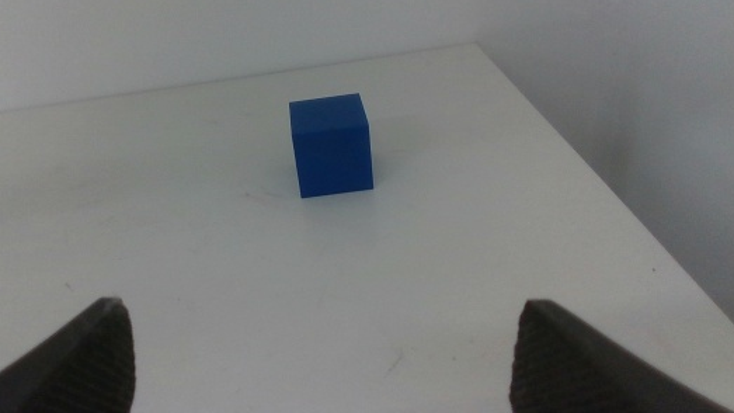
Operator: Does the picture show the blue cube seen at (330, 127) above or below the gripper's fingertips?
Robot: In the picture, the blue cube seen at (330, 127) is above the gripper's fingertips.
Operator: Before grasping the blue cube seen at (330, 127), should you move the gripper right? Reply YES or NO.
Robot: YES
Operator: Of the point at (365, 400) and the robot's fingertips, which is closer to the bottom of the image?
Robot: The point at (365, 400) is closer to the bottom edge than the robot's fingertips.
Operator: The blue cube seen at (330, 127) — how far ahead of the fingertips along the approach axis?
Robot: 29.4 centimeters ahead.
